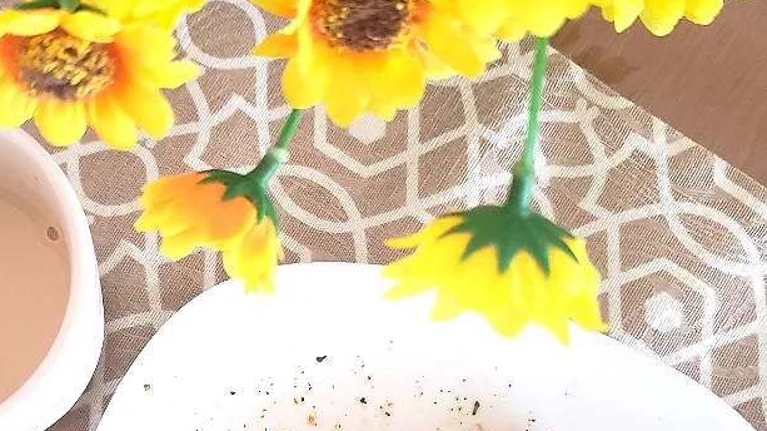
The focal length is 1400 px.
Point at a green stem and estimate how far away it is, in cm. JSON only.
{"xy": [531, 135], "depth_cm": 21.7}
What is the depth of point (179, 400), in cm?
38.1
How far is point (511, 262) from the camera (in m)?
0.22
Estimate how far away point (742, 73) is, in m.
0.39
